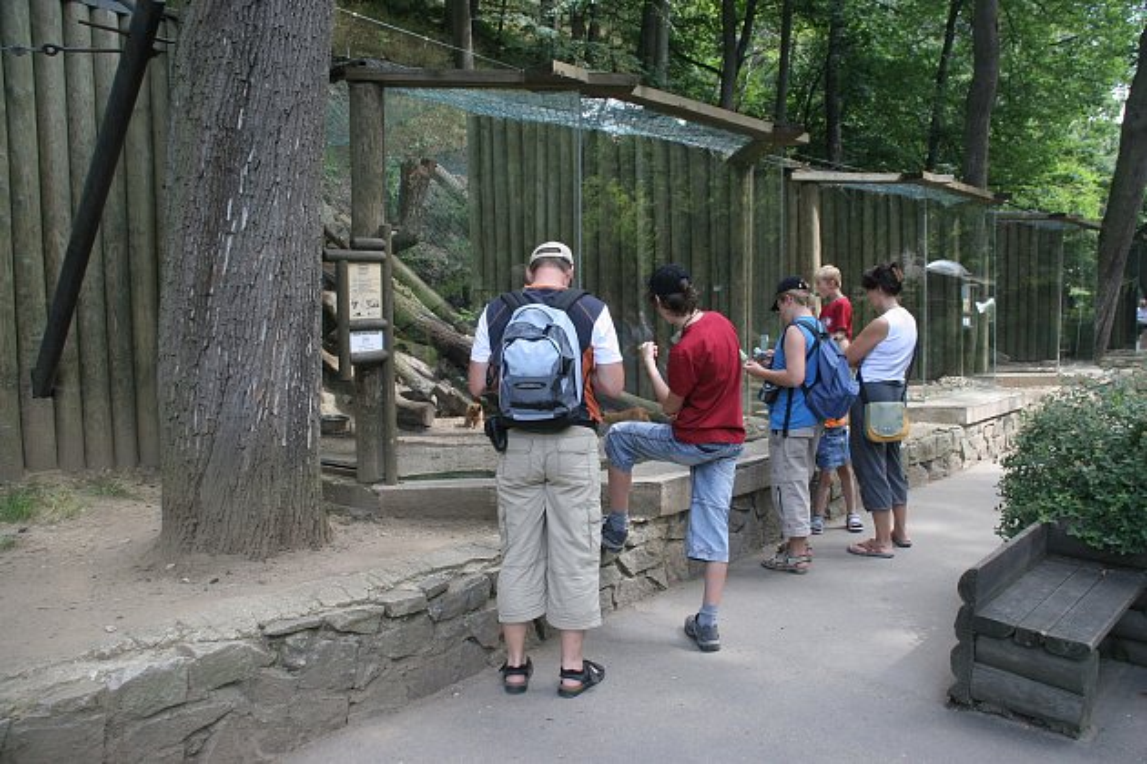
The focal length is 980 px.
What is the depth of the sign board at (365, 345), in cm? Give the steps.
Endpoints: (349, 345), (384, 345)
Actual span ≈ 19.2 cm
Span in pixels = 384 - 349 = 35 px
Distance = focal length × actual span / span in pixels = 980 × 19.2 / 35 = 537.6 cm
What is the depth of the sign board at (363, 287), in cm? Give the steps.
Endpoints: (364, 263), (365, 319)
Actual span ≈ 31.0 cm
Span in pixels = √((365 - 364)² + (319 - 263)²) = 56 px
Distance = focal length × actual span / span in pixels = 980 × 31.0 / 56 = 542.5 cm
